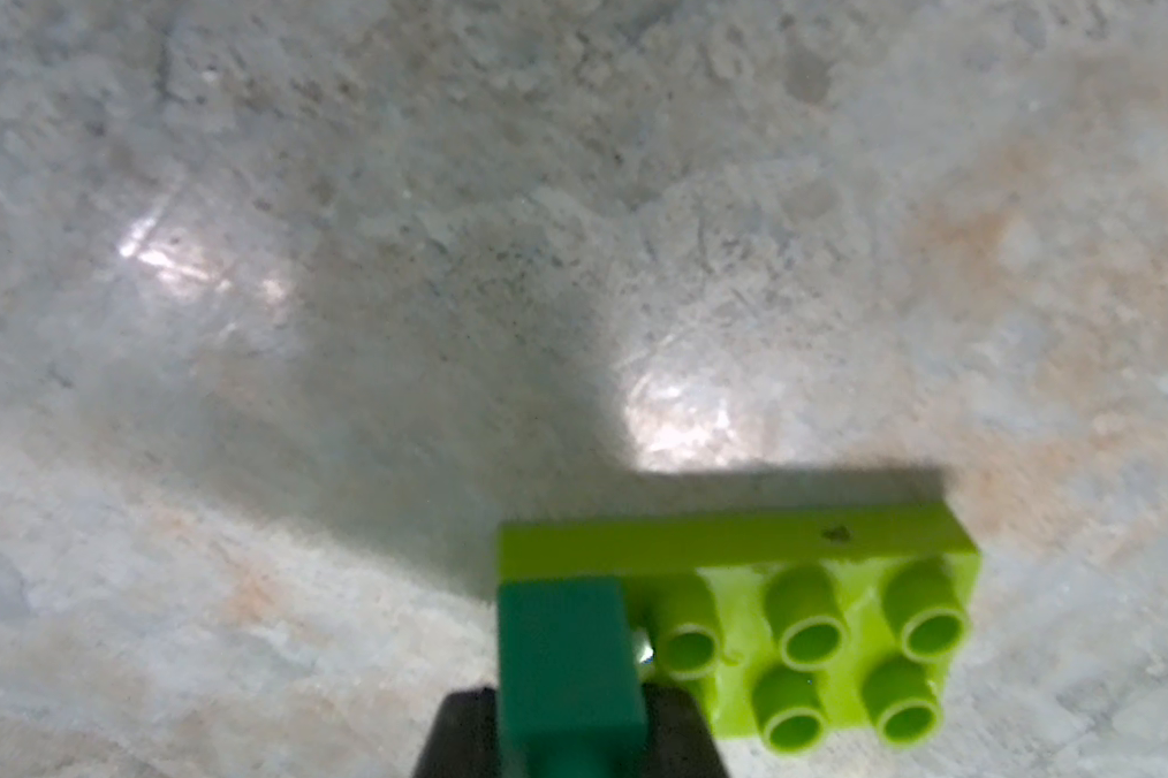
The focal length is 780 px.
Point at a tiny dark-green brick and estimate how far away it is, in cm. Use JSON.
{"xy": [571, 676], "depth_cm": 7.9}
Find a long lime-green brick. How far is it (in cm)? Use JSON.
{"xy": [801, 616], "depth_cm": 9.1}
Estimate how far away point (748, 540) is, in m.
0.093
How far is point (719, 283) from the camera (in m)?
0.080
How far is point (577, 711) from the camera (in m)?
0.076
